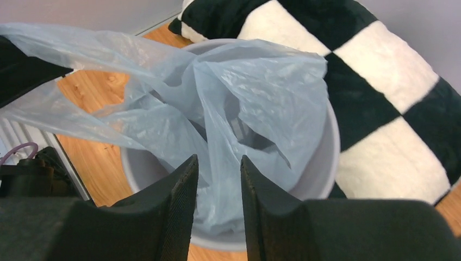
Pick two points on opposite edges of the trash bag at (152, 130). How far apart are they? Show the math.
Real span ~ 27.2 cm
Edges: (18, 121), (318, 143)
Span in pixels = sqrt((318 - 18)**2 + (143 - 121)**2) = 301 px
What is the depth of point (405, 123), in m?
0.363
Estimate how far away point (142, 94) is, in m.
0.242
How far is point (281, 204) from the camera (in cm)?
7.4
